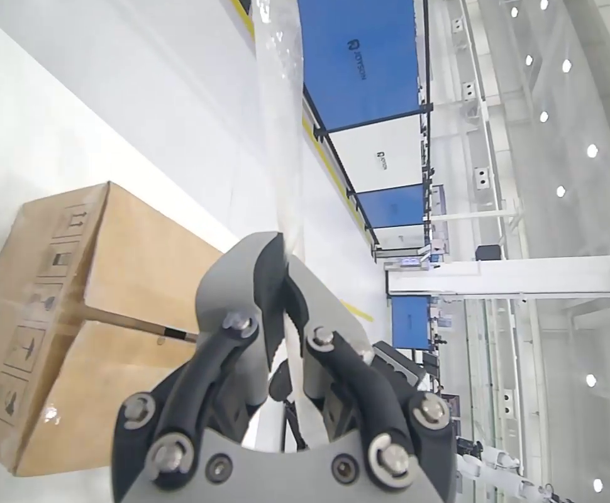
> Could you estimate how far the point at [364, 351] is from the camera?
8.9 centimeters.
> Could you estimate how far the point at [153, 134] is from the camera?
123.0 centimeters.
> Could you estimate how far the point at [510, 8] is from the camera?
580.4 centimeters.
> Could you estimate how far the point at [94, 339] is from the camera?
22.1 centimeters.
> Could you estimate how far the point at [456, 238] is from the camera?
631.8 centimeters.
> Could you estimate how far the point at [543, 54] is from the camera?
547.6 centimeters.
